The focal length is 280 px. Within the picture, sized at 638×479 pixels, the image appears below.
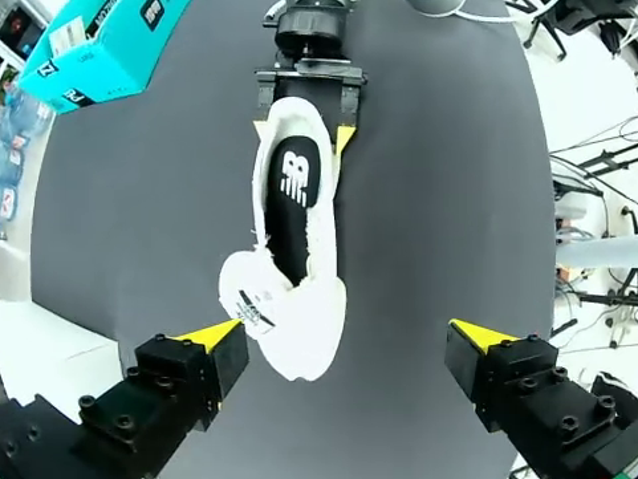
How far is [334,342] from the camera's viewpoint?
10.95 inches

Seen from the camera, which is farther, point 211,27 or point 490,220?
point 211,27

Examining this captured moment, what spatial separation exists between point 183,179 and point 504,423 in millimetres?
396

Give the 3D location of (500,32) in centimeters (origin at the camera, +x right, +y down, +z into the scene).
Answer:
(34.8, -40.5, 34.9)

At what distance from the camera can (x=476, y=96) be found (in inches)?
13.39

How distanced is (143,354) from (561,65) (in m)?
2.41

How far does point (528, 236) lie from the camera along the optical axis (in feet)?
1.06

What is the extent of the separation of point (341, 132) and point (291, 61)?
112mm

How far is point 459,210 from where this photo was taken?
33.1 centimetres

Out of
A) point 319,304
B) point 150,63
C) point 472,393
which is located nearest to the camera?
point 472,393

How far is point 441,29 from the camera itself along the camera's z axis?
35.0cm

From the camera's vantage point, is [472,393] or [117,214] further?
[117,214]

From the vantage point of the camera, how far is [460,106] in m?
0.34

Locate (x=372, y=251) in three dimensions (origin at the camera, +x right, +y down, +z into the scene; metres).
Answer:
(0.063, 0.015, 0.331)

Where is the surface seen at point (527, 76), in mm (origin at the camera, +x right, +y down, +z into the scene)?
(375, -295, 340)

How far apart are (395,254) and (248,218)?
0.606 ft

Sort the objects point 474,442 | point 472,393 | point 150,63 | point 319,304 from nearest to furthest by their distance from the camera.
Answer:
1. point 472,393
2. point 319,304
3. point 474,442
4. point 150,63

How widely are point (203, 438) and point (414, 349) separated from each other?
13.46 inches

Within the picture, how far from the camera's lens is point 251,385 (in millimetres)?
325

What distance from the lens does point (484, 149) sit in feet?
1.10

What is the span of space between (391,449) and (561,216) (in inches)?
41.41

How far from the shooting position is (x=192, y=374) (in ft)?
0.22

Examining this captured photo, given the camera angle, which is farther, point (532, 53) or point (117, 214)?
point (532, 53)
